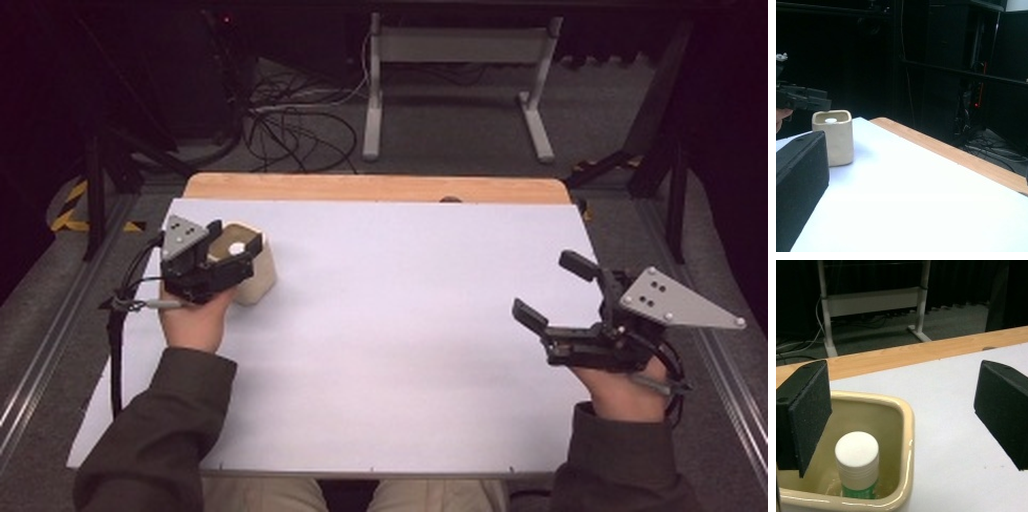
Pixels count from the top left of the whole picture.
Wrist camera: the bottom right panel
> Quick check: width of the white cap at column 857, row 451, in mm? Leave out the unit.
23
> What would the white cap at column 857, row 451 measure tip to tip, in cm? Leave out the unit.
3.4
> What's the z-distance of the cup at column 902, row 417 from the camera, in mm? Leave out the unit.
155
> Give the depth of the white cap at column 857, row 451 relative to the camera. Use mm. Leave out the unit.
133
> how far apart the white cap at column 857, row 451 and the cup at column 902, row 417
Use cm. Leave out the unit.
3.9
